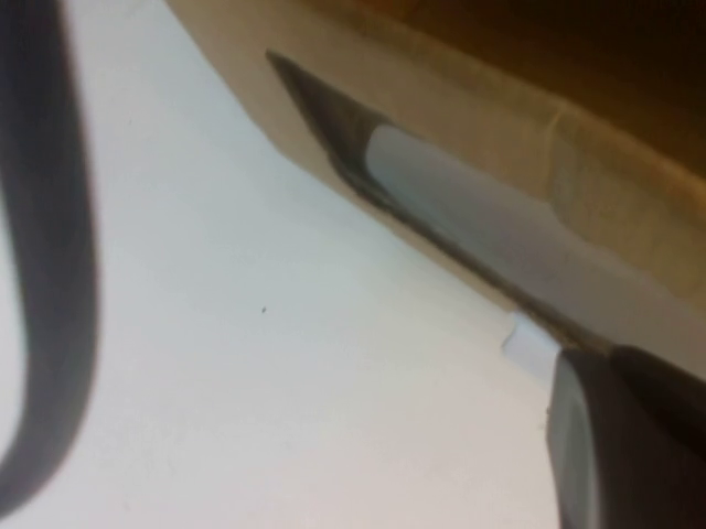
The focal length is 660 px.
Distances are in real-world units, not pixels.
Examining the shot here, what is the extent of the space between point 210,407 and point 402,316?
0.134 metres

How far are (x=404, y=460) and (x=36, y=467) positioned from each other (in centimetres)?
24.5

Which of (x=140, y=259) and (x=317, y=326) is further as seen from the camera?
(x=140, y=259)

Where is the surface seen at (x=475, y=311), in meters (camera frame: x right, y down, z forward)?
(0.079, 0.019, 0.393)

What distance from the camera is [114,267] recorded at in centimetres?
48.2

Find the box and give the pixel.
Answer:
(442, 100)

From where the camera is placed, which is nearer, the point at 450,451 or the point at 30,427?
the point at 450,451

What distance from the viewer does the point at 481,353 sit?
38.3cm

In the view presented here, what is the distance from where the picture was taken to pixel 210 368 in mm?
430

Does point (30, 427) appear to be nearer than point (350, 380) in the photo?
No

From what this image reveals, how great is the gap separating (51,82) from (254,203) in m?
0.242

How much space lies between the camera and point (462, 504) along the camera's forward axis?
35.7 cm

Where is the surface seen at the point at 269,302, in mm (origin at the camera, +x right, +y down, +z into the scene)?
(-48, 15, 435)

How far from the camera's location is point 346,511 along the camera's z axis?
373 mm

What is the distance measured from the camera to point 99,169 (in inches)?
20.49

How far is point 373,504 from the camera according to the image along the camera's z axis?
370 millimetres

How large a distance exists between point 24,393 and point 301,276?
21.1 centimetres

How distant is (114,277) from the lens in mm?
479
